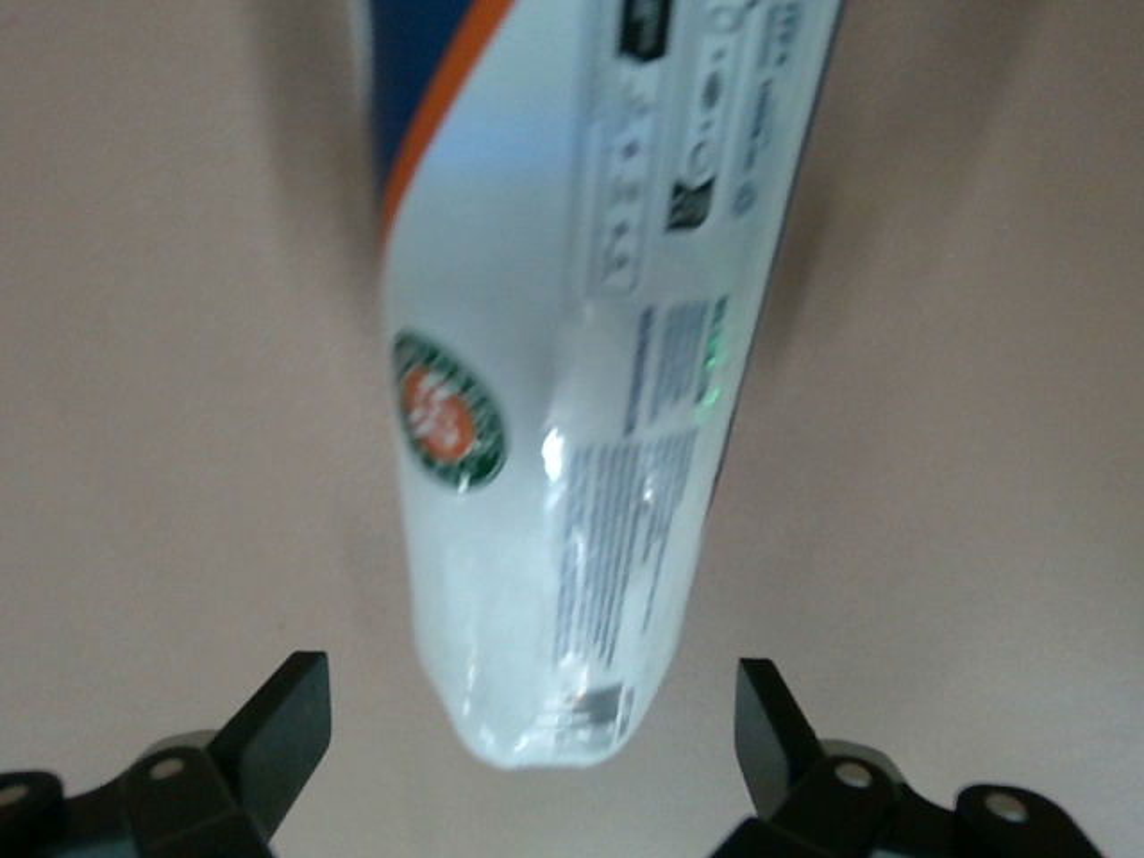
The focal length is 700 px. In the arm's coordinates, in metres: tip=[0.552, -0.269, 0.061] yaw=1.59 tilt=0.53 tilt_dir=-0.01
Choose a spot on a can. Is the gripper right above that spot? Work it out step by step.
Can: at (556, 445)
Going straight down, the gripper lands at: (534, 698)
Offset right in the picture: about 0.009 m
Offset up in the picture: about 0.079 m
Picture right, in the arm's axes = (cos(yaw), sin(yaw)) = (cos(1.59), sin(1.59)) = (-0.019, 1.000)
Picture up, in the arm's axes = (-sin(yaw), cos(yaw)) = (-1.000, -0.019)
Move = offset right * picture right + offset up * picture up = 0.009 * (-0.019, 1.000) + 0.079 * (-1.000, -0.019) = (-0.079, 0.007) m
Goal = tip + move = (0.552, -0.269) + (-0.079, 0.007) = (0.473, -0.262) m
Distance to move = sqrt((-0.079)^2 + 0.007^2) = 0.079 m
Lined up (within 0.02 m)? 0.079 >= 0.02, so no
